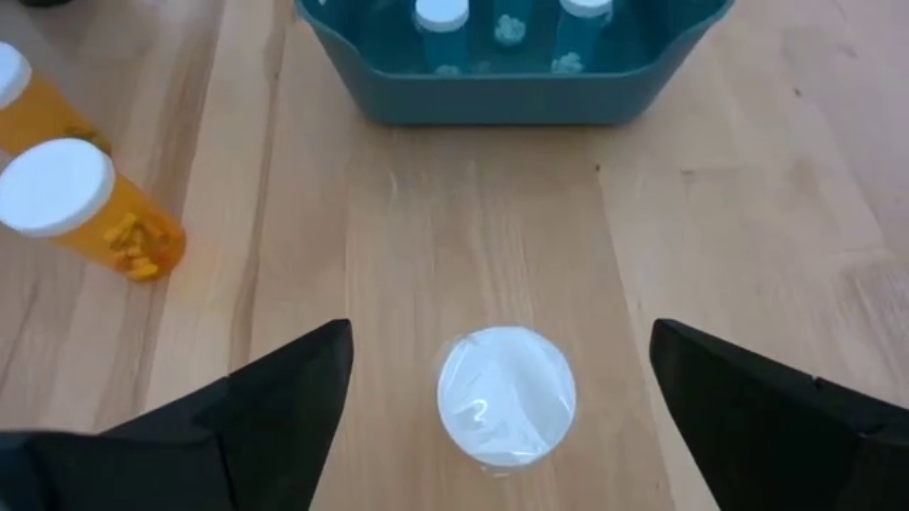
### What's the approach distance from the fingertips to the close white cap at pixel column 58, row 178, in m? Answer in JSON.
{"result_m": 0.092}

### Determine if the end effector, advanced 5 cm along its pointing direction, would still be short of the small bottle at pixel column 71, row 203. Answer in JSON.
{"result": true}

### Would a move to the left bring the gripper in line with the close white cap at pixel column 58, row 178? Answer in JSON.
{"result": true}

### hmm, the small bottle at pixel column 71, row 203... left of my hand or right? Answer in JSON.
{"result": "left"}

